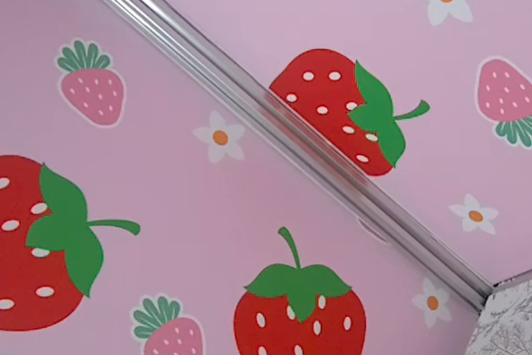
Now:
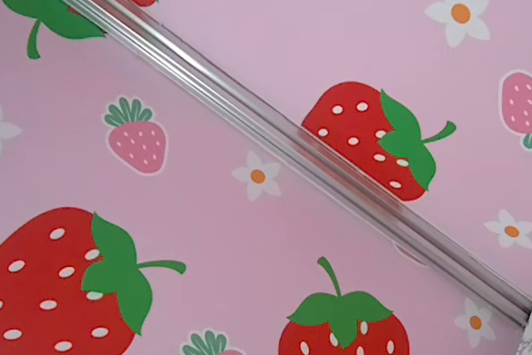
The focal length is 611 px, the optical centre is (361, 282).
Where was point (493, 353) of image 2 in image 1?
[448, 335]
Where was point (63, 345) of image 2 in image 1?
[5, 303]
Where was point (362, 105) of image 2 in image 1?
[335, 75]
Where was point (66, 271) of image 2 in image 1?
[10, 225]
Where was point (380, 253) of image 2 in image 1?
[342, 227]
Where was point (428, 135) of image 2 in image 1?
[400, 112]
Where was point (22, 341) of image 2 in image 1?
out of view
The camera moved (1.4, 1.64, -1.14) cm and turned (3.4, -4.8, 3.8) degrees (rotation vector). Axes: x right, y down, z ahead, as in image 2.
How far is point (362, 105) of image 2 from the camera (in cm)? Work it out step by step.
Same point in image 1: (335, 75)
Lens distortion: small, but non-square pixels can throw off triangulation
Depth by eye ≈ 72.0 cm
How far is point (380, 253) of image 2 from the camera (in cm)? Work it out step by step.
Same point in image 1: (342, 227)
Lens distortion: small
Without the rotation = (342, 227) rotated by (-3.4, 4.8, -3.8) degrees = (391, 263)
Parallax in x = 391 - 380 = 11 px
Pixels from centre = 391 - 361 = 30 px
Depth = (focal length · move right - pixels from centre · move ahead) / parallax = (611 · 1.4 - 30 · (-1.14)) / 11 = (855.4 - (-34.2)) / 11 = 889.6 / 11 = 80.9 cm
